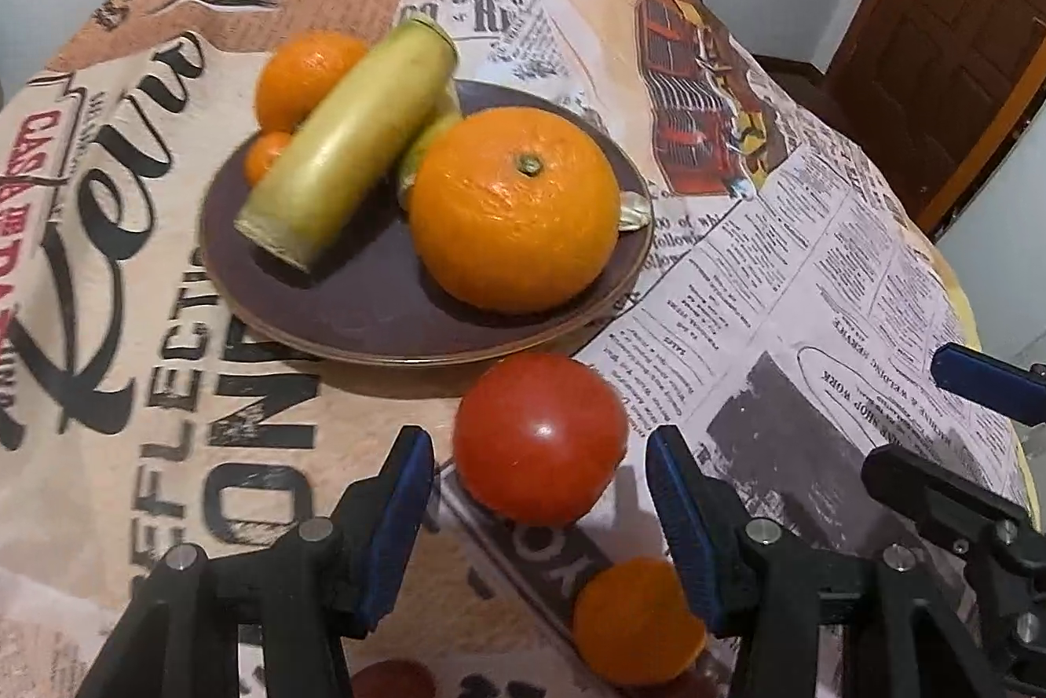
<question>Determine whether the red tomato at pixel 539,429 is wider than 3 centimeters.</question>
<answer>Yes</answer>
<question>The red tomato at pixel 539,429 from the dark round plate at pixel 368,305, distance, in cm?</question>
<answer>8.2 centimeters</answer>
